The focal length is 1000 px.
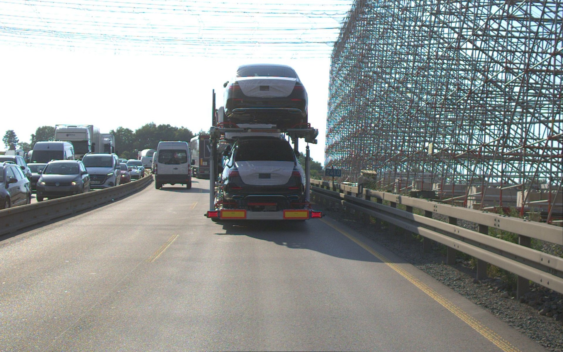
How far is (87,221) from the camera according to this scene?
2518 centimetres

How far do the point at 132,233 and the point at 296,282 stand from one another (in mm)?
8889

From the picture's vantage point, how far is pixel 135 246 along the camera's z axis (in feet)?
58.9

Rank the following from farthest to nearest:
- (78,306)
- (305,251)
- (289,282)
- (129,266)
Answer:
(305,251)
(129,266)
(289,282)
(78,306)

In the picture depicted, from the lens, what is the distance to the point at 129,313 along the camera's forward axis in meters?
10.1

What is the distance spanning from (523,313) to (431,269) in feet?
14.3

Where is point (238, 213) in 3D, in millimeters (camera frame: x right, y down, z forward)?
(-888, 877, 21626)

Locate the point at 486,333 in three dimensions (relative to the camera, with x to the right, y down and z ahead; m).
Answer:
(1.88, 1.45, 9.11)

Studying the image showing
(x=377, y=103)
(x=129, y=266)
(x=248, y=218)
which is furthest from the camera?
(x=377, y=103)

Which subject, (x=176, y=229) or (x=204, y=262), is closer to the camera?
(x=204, y=262)

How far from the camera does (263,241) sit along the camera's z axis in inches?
759

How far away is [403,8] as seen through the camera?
5984 cm

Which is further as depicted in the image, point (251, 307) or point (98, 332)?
point (251, 307)

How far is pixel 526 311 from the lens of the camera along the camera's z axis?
10.5 m

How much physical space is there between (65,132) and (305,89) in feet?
156

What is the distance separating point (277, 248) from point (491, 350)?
9.80 m

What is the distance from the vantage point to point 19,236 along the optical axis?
2018 cm

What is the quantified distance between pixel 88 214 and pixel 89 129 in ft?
130

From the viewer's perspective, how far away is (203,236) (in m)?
20.5

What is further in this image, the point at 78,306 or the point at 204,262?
the point at 204,262

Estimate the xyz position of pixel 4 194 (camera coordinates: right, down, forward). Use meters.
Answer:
(-6.59, 0.53, 24.05)

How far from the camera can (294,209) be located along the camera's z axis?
2232cm

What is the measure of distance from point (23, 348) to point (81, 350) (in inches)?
18.9
